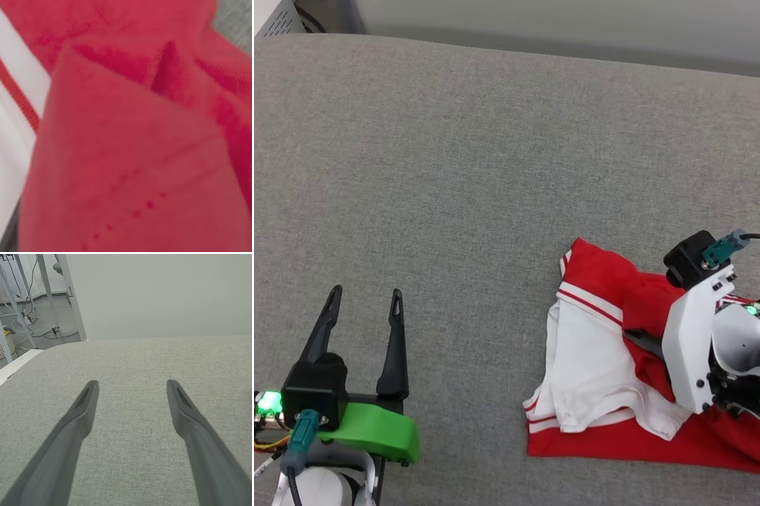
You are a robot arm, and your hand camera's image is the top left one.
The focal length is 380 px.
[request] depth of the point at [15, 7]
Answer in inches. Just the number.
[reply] 4.2
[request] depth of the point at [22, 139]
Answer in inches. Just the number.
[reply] 4.2
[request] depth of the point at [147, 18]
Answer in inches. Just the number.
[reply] 4.2
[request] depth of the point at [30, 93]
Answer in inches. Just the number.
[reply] 4.2
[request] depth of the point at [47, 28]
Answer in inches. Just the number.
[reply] 4.2
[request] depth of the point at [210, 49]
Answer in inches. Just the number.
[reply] 4.3
